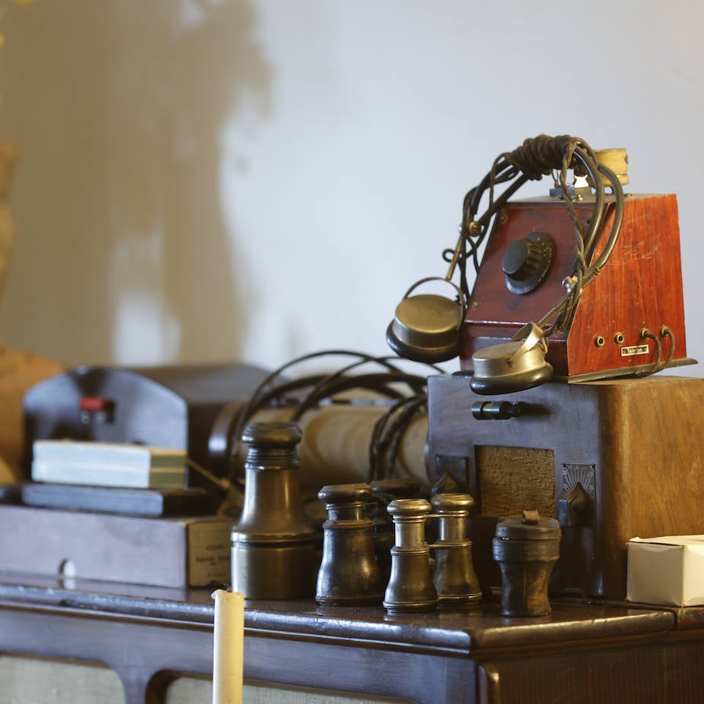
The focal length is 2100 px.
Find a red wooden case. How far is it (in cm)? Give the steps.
Position in the image: (602, 301)
Endpoints: (470, 298), (681, 279)
Span in the image = sqrt((681 - 470)^2 + (298 - 279)^2) = 212 px
Physical span ≈ 15.4 cm
Distance = focal length * physical span / span in the image = 2100 * 15.4 / 212 = 152.5 cm
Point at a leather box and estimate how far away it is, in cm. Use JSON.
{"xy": [93, 545], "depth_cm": 169.9}
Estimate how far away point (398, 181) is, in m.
1.933
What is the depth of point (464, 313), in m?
1.549
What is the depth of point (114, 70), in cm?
221.4
